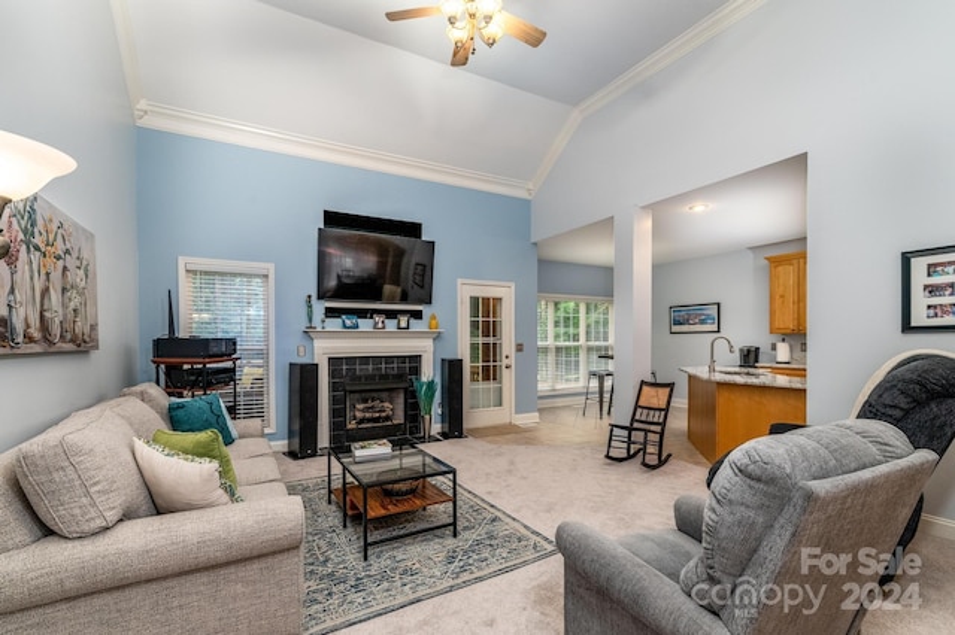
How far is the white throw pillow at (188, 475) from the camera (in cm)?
171.5
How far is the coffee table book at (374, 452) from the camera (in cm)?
312.1
